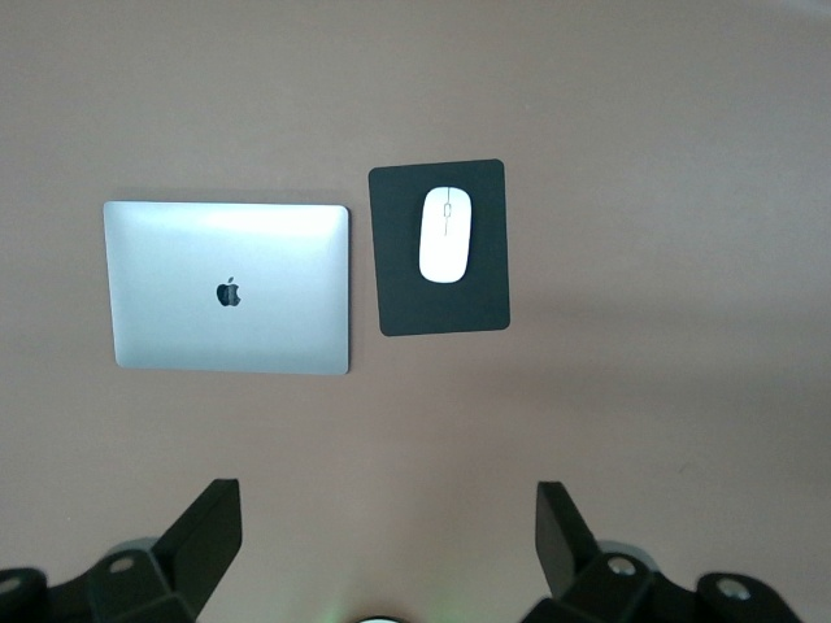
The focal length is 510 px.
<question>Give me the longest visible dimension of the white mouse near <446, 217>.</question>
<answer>~11.4 centimeters.</answer>
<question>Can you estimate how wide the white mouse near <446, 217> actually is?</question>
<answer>~5.9 centimeters.</answer>
